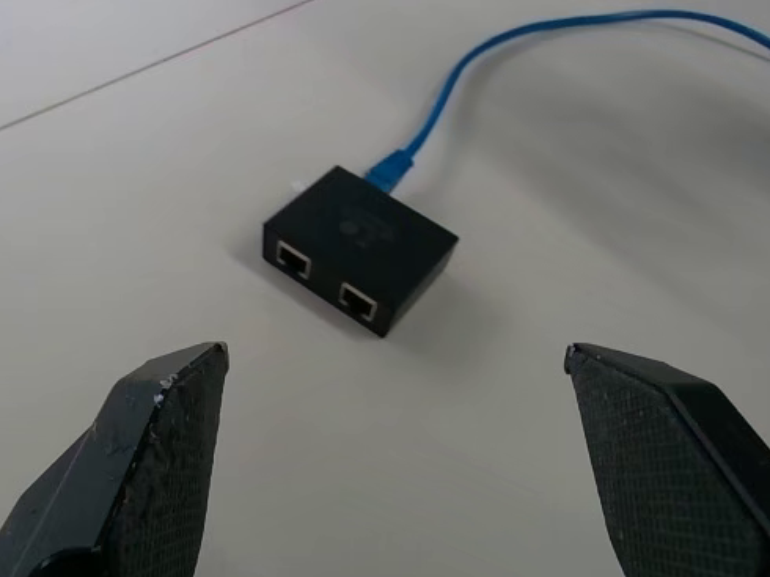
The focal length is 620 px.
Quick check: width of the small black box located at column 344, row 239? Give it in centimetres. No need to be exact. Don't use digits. Five centimetres
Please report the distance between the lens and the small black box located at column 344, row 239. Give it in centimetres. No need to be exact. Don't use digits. Twenty-one centimetres
